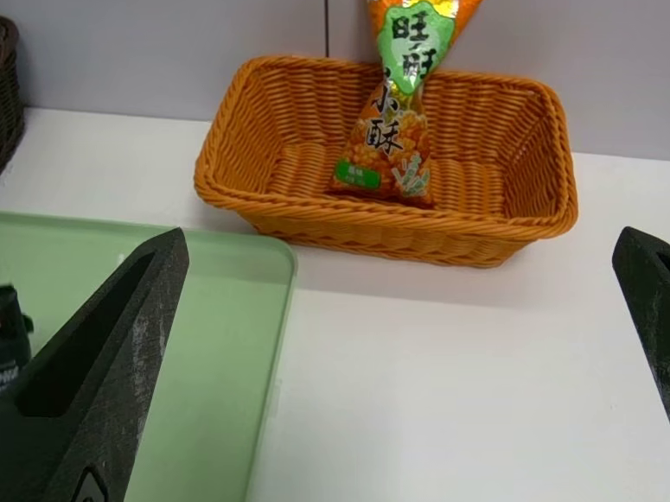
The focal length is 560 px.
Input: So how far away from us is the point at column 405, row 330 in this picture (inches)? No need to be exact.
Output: The point at column 405, row 330 sits about 18 in away.
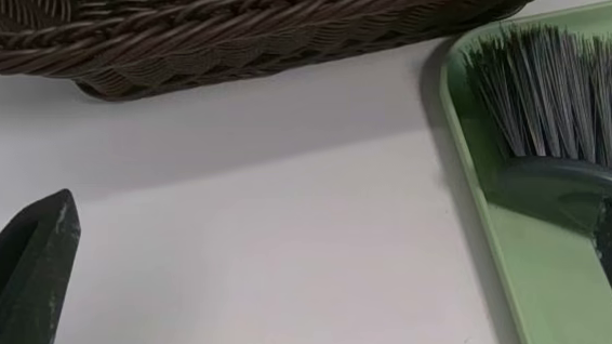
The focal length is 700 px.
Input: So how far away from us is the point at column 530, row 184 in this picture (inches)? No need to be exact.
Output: The point at column 530, row 184 sits about 12 in away.
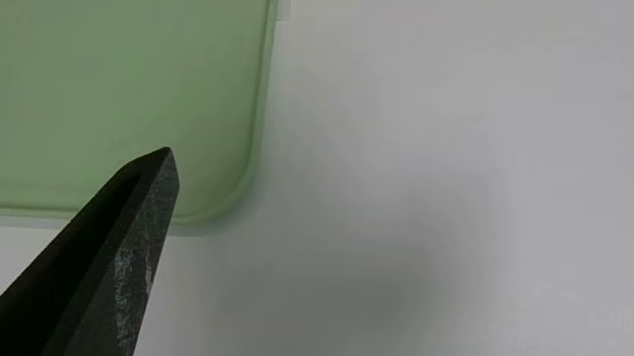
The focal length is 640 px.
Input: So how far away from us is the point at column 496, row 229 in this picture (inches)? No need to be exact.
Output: The point at column 496, row 229 sits about 11 in away.
